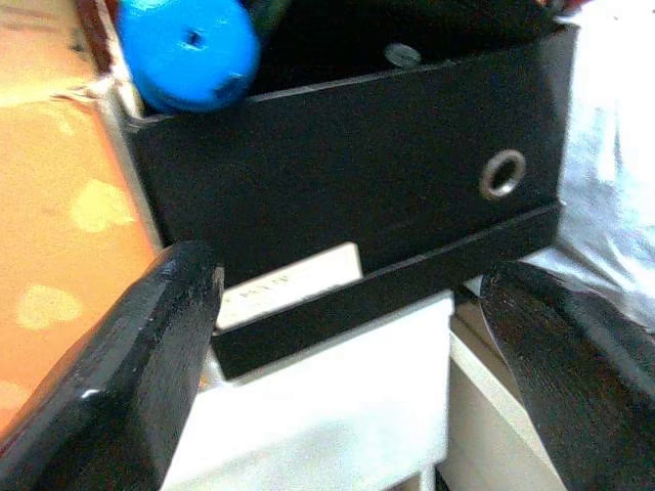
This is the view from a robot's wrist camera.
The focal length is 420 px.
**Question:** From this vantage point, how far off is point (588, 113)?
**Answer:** Around 0.24 m.

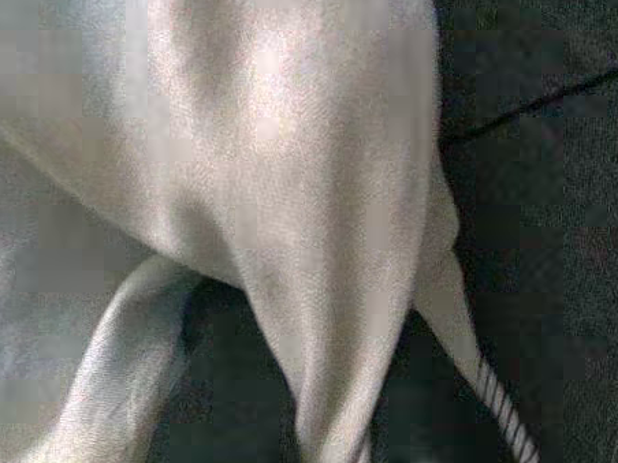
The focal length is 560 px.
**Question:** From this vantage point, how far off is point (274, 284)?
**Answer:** Around 0.06 m.

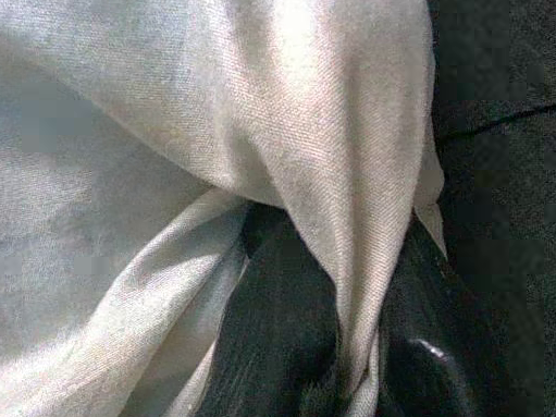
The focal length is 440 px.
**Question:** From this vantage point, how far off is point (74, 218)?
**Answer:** Around 0.08 m.

